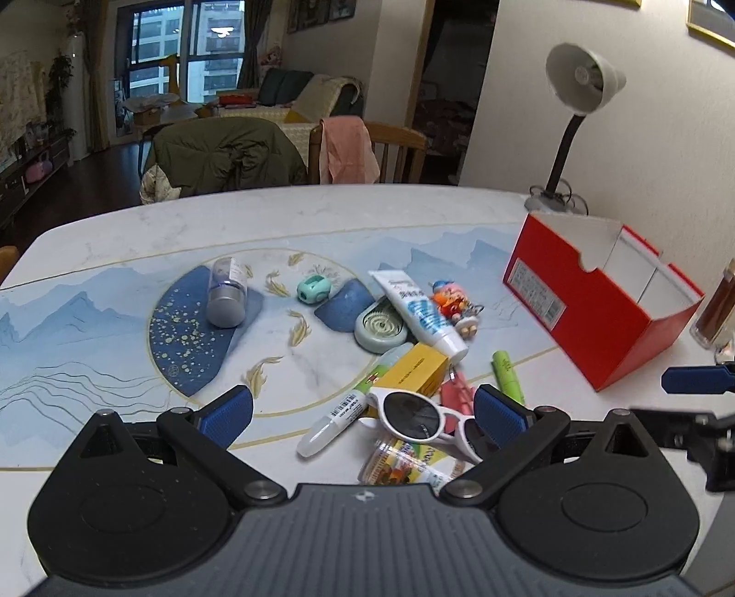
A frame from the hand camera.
(1) What's the z-distance of the silver bottle seen at (225, 299) from the camera?
Solution: 11.6 inches.
(2) What depth would a depth sensor at the camera report for the jar seen at (404, 462)?
Solution: 7.6 inches.
(3) Find the distance between the surface at (236, 319) and the camera.
Solution: 12.3 inches.
(4) The pen seen at (331, 423) — depth?
Solution: 9.4 inches.
(5) In terms of distance to the camera, which is greater: the white sunglasses seen at (423, 420) or the surface at (488, 261)?
Solution: The surface at (488, 261).
(6) Measure the silver bottle seen at (225, 299) to the jar seen at (404, 462), straight line.
Solution: 8.2 inches.
